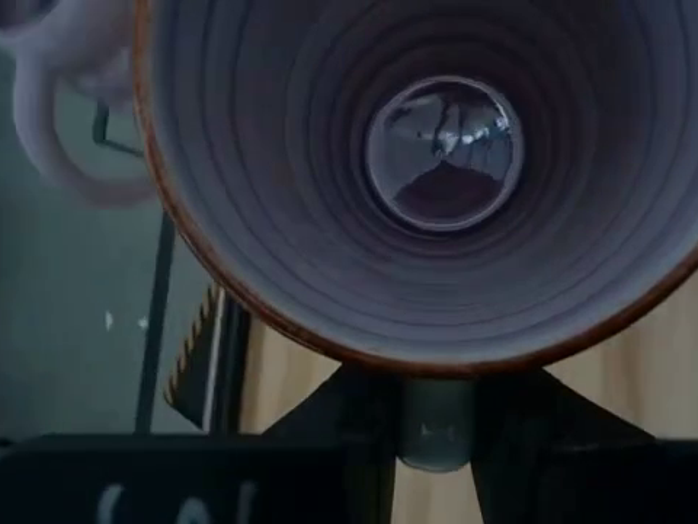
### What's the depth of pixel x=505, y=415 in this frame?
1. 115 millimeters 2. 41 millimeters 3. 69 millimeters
3

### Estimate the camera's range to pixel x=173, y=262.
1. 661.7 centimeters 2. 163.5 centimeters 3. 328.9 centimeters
2

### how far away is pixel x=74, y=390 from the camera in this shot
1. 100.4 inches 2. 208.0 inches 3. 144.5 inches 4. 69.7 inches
4

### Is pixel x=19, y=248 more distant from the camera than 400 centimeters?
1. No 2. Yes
1

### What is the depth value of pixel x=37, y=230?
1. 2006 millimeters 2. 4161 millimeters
1

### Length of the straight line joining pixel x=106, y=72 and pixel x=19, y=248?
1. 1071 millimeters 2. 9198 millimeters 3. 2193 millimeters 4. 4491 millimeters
3

